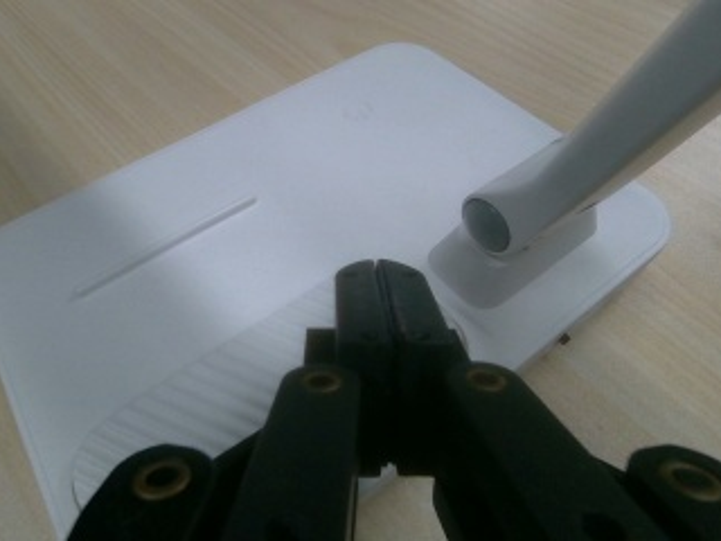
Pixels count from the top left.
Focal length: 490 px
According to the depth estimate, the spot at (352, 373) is 7.1 cm from the camera.
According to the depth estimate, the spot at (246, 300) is 12.5 cm from the camera.
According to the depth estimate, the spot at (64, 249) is 13.4 cm from the camera.
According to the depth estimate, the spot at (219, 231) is 13.8 cm from the camera.
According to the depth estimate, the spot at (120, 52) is 20.3 cm from the camera.
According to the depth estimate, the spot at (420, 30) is 21.6 cm from the camera.
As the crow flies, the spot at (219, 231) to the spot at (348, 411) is 8.9 cm.
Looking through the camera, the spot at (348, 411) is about 6.3 cm away.
